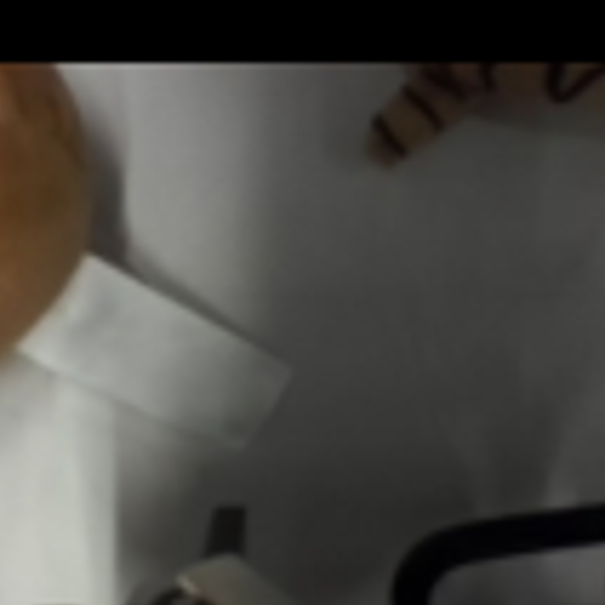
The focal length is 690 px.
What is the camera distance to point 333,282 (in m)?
0.174

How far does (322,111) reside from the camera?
17.5cm

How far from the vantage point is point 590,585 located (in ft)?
0.566

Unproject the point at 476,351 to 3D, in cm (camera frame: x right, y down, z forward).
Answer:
(4.4, 1.2, 17.4)

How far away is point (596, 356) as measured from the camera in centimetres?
17.5

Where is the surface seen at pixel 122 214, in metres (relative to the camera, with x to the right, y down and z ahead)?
(-0.043, -0.021, 0.173)

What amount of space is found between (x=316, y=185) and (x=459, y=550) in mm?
93

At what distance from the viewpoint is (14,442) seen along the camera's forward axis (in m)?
0.169

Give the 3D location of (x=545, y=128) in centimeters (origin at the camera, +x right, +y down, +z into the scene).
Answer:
(5.8, -4.1, 17.7)

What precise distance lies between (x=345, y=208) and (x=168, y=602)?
0.105m

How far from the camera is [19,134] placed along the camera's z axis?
0.121 meters

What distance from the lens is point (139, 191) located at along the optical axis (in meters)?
0.173

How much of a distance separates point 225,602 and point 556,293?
11.8 cm

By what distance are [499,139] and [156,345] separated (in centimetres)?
9.5

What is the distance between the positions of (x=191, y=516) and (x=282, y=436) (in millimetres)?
31

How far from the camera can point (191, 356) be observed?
0.537 feet

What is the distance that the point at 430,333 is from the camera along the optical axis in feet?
0.571

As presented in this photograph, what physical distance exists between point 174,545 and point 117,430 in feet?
0.108
